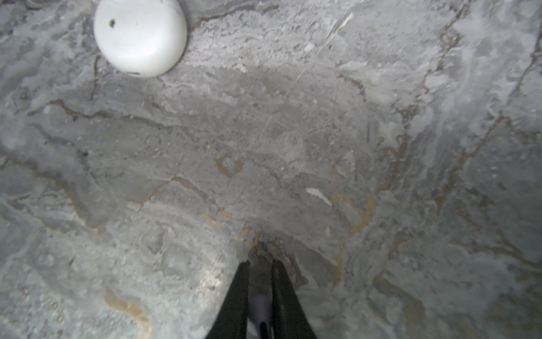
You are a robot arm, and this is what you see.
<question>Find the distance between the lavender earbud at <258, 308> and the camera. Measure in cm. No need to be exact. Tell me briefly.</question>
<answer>The depth of the lavender earbud at <258, 308> is 9 cm.</answer>
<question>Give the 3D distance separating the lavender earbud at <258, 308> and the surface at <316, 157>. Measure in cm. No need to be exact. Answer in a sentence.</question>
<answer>Taking depth into account, the lavender earbud at <258, 308> and the surface at <316, 157> are 8 cm apart.</answer>
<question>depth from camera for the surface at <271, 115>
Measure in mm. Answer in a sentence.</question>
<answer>From the viewpoint of this photo, the surface at <271, 115> is 106 mm away.</answer>
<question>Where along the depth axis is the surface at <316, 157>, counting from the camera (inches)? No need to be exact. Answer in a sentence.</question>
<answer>The z-distance from the camera to the surface at <316, 157> is 4 in.</answer>
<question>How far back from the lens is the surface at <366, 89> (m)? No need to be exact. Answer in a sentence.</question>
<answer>Relative to the camera, the surface at <366, 89> sits at a depth of 0.10 m.</answer>
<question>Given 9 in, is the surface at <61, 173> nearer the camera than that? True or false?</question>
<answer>True</answer>
